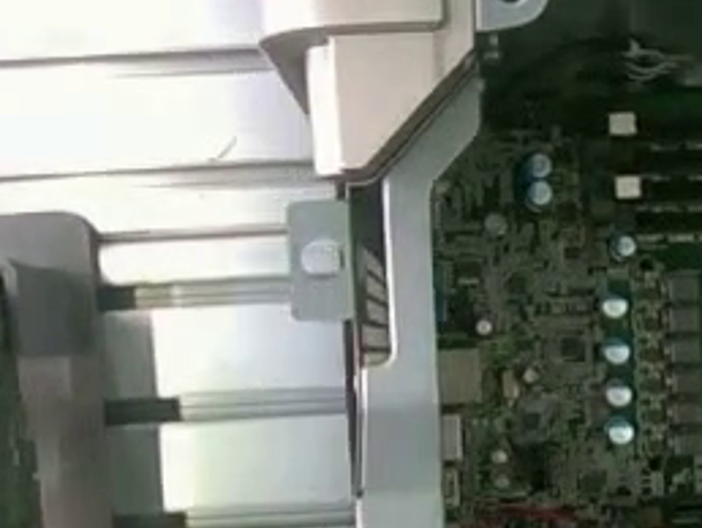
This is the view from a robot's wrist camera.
depth reading for the surface at (316, 194) ... 382 mm
the surface at (545, 502) observed depth ... 348 mm
estimated depth of the surface at (235, 50) ... 390 mm
range to the surface at (47, 510) ... 374 mm
